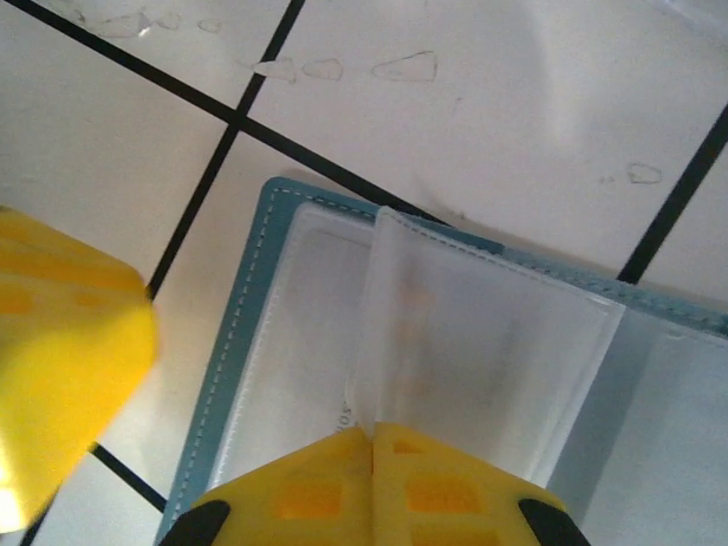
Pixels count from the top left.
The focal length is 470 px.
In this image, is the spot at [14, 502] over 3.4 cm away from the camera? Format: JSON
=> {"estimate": true}
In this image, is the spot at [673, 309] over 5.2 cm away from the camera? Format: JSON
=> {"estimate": true}
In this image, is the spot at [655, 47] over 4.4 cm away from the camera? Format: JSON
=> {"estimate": true}
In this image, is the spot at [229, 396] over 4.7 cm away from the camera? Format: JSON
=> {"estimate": true}
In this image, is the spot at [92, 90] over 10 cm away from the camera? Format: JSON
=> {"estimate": true}
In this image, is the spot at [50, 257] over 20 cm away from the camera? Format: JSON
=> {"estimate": false}
